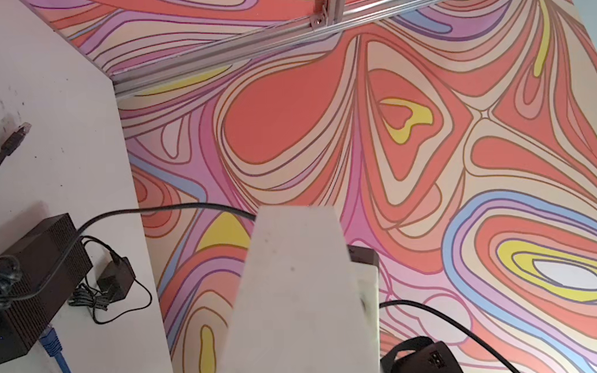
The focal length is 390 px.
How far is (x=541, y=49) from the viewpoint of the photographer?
0.783 m

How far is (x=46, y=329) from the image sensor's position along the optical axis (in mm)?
358

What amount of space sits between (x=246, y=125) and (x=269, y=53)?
0.150m

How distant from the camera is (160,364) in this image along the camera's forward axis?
60.8cm

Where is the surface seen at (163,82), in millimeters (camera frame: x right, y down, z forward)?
(-278, -201, 796)

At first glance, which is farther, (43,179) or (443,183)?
(443,183)

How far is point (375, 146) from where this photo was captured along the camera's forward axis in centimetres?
76.0

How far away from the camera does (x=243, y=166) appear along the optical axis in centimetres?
76.3

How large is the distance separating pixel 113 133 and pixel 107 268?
247 mm

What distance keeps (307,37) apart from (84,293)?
1.941 ft

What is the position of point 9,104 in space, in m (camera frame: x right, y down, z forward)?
(-0.315, -0.084, 0.419)

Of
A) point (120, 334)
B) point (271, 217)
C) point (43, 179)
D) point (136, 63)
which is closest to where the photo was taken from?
point (271, 217)

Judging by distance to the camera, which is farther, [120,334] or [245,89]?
[245,89]

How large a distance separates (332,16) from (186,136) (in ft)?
1.190

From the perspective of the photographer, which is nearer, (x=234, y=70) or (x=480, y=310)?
(x=480, y=310)

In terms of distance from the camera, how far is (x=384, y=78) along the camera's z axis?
784 millimetres

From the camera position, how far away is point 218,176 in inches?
29.98

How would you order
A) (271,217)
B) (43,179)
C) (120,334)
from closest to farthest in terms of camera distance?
(271,217) < (43,179) < (120,334)

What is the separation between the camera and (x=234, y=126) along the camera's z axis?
0.778 meters

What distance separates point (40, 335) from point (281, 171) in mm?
490

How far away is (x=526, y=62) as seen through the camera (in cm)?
78.0

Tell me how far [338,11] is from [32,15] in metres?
0.506

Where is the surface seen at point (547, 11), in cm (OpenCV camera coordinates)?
(50.5, -33.3, 79.8)
